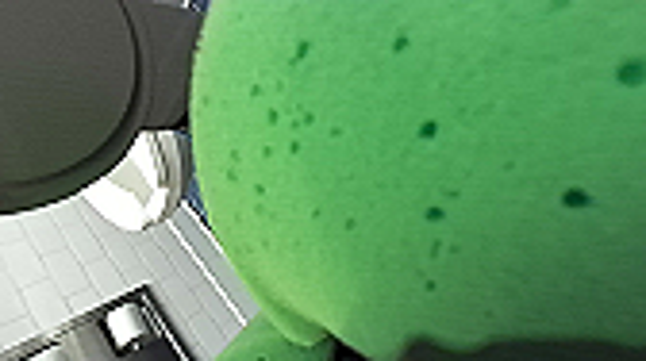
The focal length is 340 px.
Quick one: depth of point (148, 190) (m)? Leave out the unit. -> 0.803
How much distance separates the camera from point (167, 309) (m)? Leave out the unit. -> 1.045
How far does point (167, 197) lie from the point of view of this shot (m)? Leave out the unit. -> 0.709
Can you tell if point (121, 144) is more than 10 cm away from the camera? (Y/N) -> Y
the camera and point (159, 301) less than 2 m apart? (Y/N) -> Y
